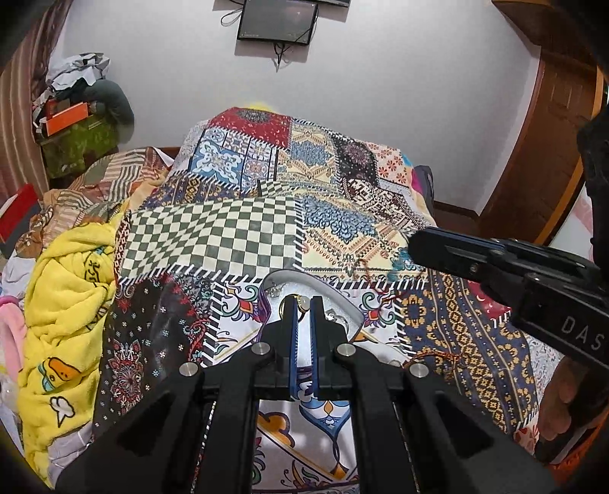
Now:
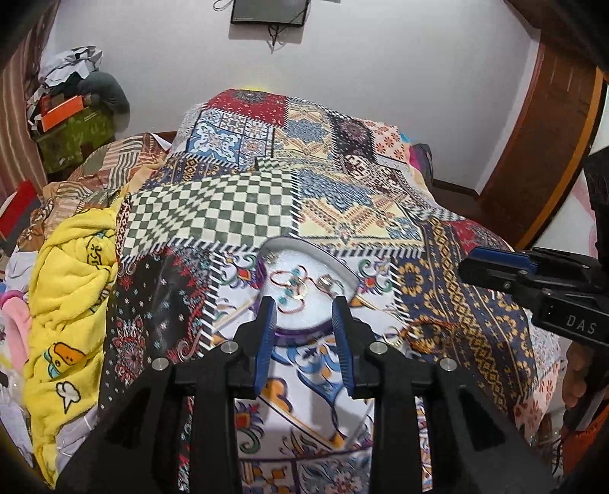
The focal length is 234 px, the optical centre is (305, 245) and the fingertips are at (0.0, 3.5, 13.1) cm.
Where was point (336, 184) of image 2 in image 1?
[340, 213]
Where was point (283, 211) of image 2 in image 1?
[286, 241]
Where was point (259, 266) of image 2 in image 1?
[262, 298]
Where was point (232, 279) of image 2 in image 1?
[233, 311]
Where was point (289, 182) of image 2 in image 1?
[293, 210]
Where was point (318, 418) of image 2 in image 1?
[320, 452]
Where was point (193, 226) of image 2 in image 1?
[194, 253]
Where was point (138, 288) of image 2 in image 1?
[136, 312]
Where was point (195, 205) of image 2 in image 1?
[196, 231]
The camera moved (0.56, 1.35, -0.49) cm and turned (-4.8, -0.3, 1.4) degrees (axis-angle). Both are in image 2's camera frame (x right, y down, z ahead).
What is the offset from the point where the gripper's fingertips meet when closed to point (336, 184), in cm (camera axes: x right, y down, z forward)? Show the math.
Same point in image 1: (340, 213)
Lens distortion: small
Corrected for the turn = (340, 213) rotated by (4.8, 0.3, -1.4) degrees = (341, 192)
Parallax in y = 192 − 184 = 8 px, too small to triangulate
Depth by eye ≈ 34.1 cm
Right of the camera ≈ 4.7 cm
Down from the camera ≈ -9.0 cm
From the fingertips = (right, down, depth) − fingertips = (4.7, -9.0, 34.1) − (0.0, 3.5, 13.1) = (4.7, -12.5, 21.0) cm
Would the fingertips close on that exact spot? no
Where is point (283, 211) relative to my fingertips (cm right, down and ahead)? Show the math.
Same point in image 1: (286, 241)
Lens distortion: small
Corrected for the turn = (286, 241) rotated by (4.8, 0.3, -1.4) degrees = (287, 222)
Parallax in y = 222 − 211 = 11 px
Pixels from centre = 222 − 245 = -23 px
Depth = (focal length × move down − pixels from centre × move ahead) / parallax = (234 × 1.35 − (-23) × (-0.49)) / 11 = (315.9 − 11.27) / 11 = 304.63 / 11 = 27.7 cm
Right of the camera = (x − centre x) × depth / focal length = (283 − 305) × 27.7 / 234 = -2.6 cm
Down from the camera = (y − centre y) × depth / focal length = (211 − 245) × 27.7 / 234 = -4.0 cm
From the fingertips = (right, down, depth) − fingertips = (-2.6, -4.0, 27.7) − (0.0, 3.5, 13.1) = (-2.6, -7.5, 14.6) cm
Would the fingertips close on that exact spot? no
